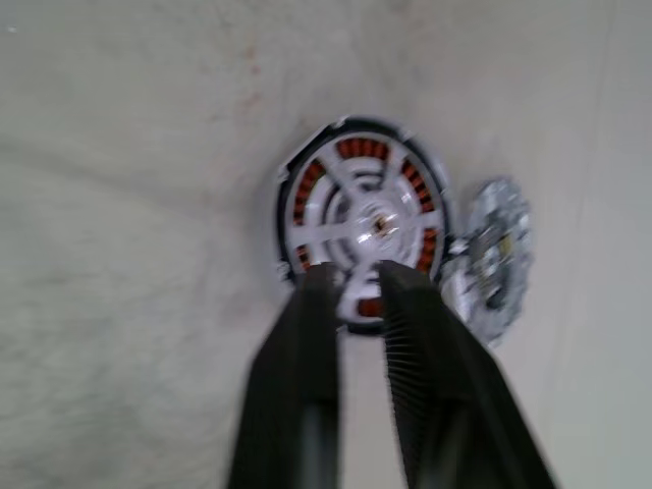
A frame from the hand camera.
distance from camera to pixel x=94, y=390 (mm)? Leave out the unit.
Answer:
133
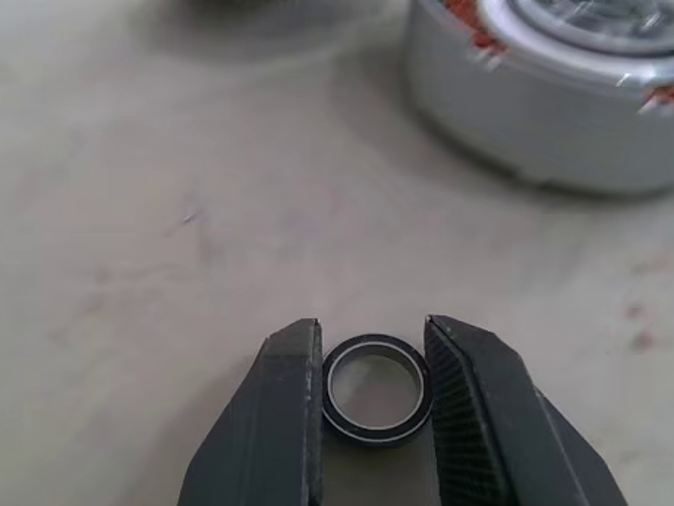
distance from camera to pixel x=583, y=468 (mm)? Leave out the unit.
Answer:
63
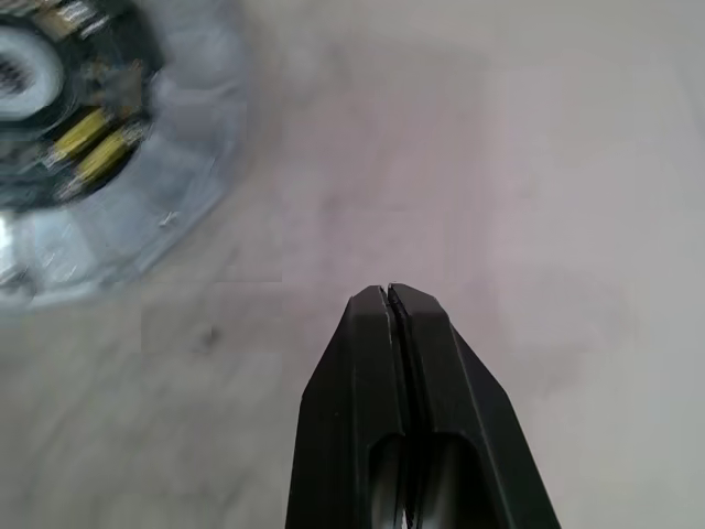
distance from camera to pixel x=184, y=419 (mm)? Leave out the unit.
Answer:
115
